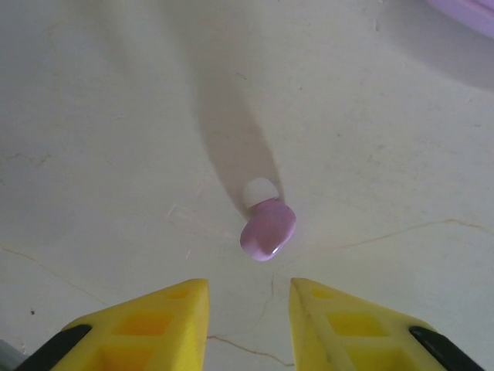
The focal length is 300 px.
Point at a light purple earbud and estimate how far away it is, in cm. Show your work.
Location: (270, 228)
Edges: (265, 259), (270, 182)
Apparent size = sqrt((270 - 265)^2 + (259 - 182)^2) = 77 px
Real size: about 2.7 cm
Depth = focal length * real size / apparent size = 300 * 2.7 / 77 = 10.5 cm
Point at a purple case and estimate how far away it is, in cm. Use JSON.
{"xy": [474, 13], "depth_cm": 8.4}
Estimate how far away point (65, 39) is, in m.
0.124
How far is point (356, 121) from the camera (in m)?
0.096
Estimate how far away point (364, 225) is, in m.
0.100
